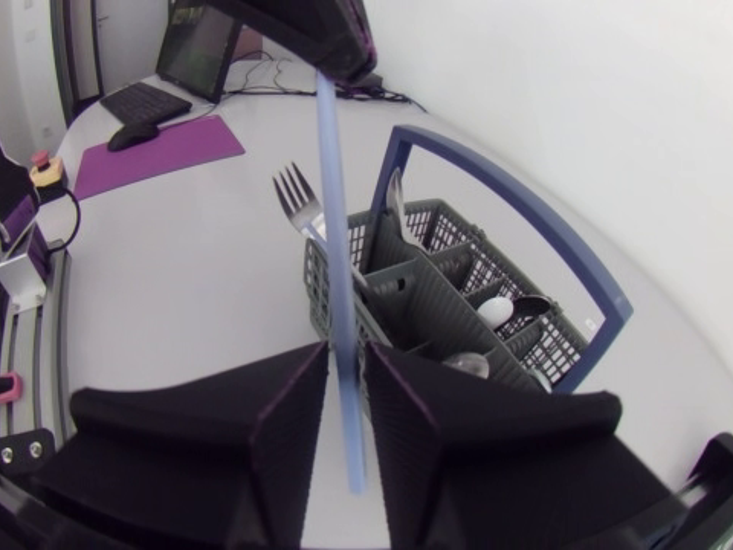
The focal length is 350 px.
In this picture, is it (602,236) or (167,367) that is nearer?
(167,367)

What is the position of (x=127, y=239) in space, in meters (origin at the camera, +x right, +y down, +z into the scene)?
(-0.333, -0.047, 0.401)

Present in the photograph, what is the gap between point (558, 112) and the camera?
1.943 ft

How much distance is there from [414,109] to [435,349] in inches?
32.54

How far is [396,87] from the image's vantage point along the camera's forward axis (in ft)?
3.222

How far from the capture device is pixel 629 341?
401mm

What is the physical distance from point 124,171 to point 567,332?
0.711m

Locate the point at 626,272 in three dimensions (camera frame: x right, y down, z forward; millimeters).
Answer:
(487, 3, 517)

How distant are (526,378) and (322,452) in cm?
17.5

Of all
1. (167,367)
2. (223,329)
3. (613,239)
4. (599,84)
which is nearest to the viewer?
(167,367)

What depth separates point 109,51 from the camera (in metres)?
2.549

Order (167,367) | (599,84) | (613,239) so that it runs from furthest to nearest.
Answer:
(613,239) → (599,84) → (167,367)

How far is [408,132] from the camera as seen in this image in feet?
0.778

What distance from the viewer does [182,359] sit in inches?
11.94

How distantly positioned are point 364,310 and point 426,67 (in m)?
0.881

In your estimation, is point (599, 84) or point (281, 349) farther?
point (599, 84)

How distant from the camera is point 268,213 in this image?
18.91 inches

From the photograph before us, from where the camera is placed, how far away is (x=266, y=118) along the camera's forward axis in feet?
2.404

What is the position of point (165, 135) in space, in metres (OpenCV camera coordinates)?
(-0.439, -0.304, 0.625)

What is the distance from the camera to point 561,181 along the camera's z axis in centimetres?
65.0

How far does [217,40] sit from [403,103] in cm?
56.8

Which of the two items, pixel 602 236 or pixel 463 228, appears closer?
pixel 463 228

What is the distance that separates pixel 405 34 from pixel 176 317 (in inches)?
38.60
